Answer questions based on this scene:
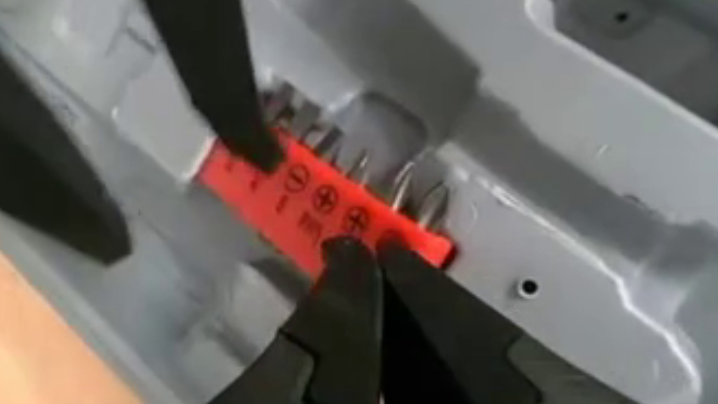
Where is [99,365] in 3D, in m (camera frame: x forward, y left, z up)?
(0.167, 0.061, -0.039)

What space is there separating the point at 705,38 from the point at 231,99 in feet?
0.283

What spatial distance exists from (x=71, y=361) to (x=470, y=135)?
11.0cm

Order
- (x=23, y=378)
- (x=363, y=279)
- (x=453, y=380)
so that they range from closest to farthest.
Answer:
(x=453, y=380) → (x=363, y=279) → (x=23, y=378)

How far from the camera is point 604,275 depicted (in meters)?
0.121

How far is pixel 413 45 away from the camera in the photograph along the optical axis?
0.435 ft

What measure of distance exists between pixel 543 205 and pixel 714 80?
1.38 inches

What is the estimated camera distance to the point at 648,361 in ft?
0.389

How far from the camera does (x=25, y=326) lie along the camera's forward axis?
17.4 cm

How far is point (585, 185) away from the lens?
122mm

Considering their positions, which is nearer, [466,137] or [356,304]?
[356,304]

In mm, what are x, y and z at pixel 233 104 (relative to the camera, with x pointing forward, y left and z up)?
(81, 15, 11)

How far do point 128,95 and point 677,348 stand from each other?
0.119 m

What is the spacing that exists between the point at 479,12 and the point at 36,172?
0.275ft

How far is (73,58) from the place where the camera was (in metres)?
0.162

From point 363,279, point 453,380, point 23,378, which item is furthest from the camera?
point 23,378

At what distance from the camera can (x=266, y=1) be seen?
14.3 centimetres

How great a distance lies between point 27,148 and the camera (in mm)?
72

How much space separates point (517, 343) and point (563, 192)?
0.056 metres

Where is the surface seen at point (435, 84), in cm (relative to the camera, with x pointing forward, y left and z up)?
(13.1, -1.4, 2.2)

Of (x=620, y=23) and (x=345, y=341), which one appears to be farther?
(x=620, y=23)

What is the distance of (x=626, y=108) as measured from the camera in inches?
4.61

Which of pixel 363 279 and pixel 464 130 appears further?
pixel 464 130
